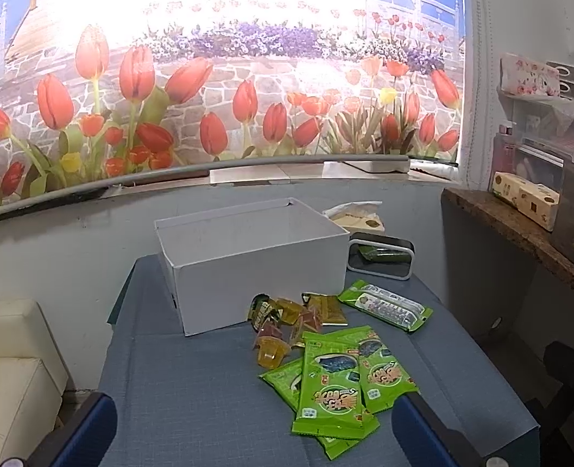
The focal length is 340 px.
Q1. Estimate depth: pixel x=469, y=197.
Options: 85 centimetres | 39 centimetres
A1. 85 centimetres

Q2. Estimate depth: pixel x=373, y=435.
Options: 32 centimetres | 56 centimetres
A2. 32 centimetres

Q3. Estimate depth: pixel x=302, y=434.
Options: 19 centimetres | 51 centimetres | 31 centimetres | 83 centimetres
A3. 31 centimetres

